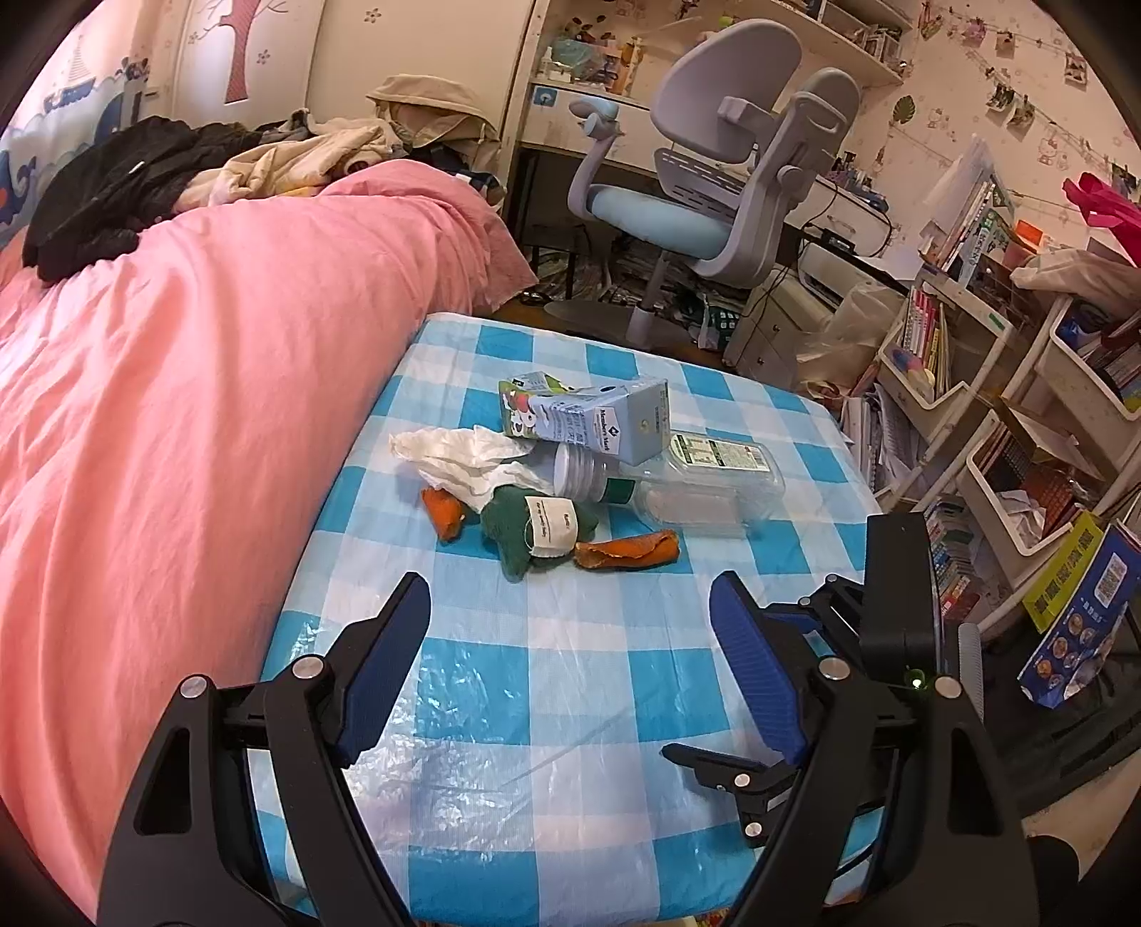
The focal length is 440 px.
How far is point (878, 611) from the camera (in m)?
0.116
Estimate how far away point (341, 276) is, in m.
0.362
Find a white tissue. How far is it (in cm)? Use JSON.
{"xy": [465, 461], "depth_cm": 28.5}
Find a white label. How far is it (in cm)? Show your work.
Pixel: (553, 516)
Edge pixels: (551, 497), (555, 557)
Size in pixels = sqrt((555 - 551)**2 + (557 - 497)**2) = 60 px
Physical size ~ 3.7 cm
Depth = focal length * physical size / size in pixels = 440 * 3.7 / 60 = 27.1 cm
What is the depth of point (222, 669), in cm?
14.1
